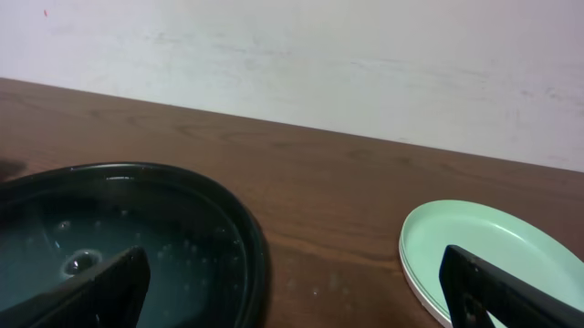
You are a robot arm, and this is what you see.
Input: Tell me whether the pale mint top plate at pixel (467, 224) sits left of the fingers.
(A) Yes
(B) No
Output: (B)
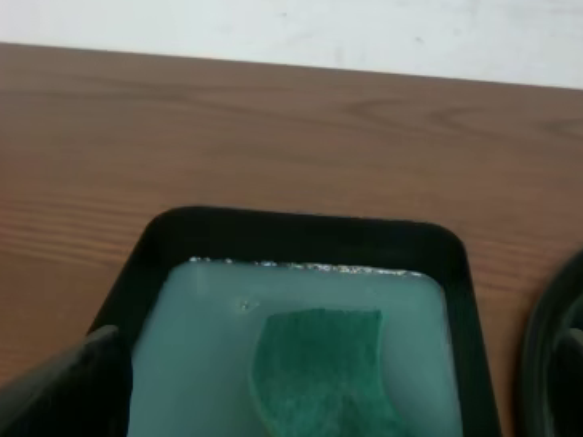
Input: Tell me whether the rectangular black-rimmed tray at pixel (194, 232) sits left of the fingers.
(A) Yes
(B) No
Output: (A)
